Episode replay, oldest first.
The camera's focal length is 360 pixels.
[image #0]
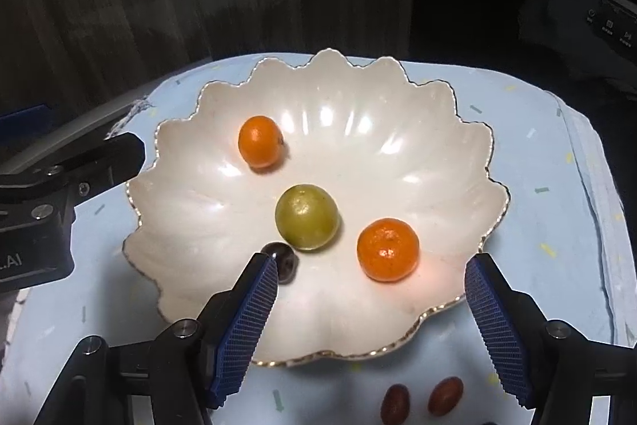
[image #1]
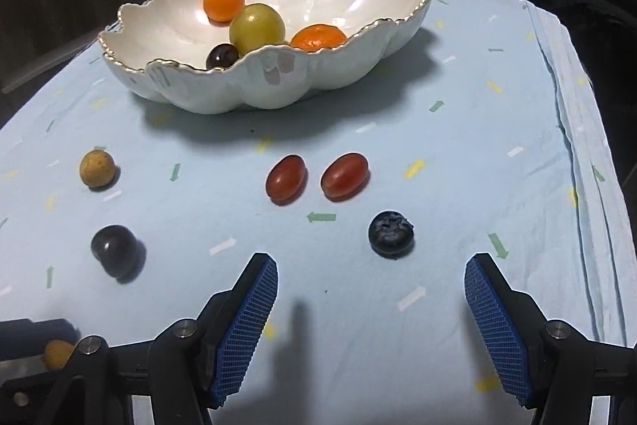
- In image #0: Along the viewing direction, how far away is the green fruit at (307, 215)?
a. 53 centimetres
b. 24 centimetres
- b
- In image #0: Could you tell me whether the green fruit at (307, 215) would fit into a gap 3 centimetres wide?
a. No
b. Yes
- a
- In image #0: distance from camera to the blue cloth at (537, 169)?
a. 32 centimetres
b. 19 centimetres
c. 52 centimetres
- a
